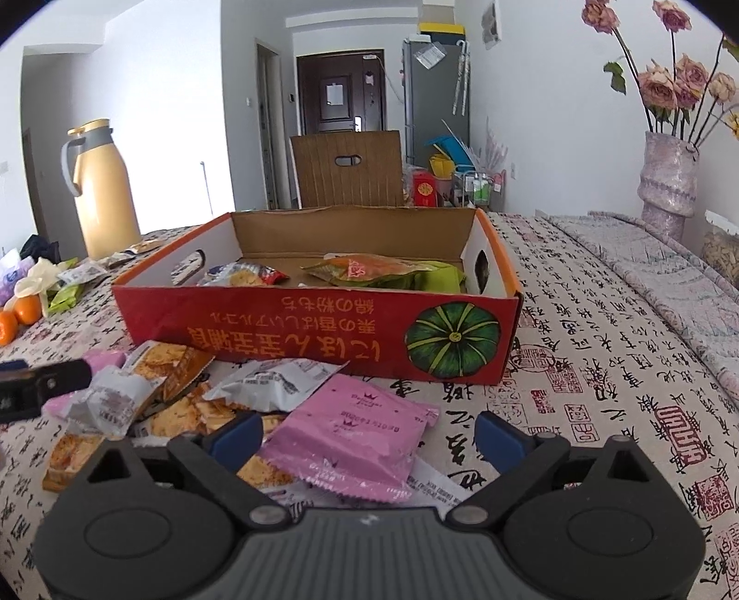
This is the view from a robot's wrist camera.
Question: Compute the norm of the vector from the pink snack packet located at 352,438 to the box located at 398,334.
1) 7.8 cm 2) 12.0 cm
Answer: 1

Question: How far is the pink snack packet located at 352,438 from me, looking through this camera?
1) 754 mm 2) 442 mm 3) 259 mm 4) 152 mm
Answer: 4

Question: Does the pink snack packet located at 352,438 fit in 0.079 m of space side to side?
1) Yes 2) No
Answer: 1

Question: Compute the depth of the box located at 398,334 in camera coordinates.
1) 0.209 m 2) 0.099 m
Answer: 1

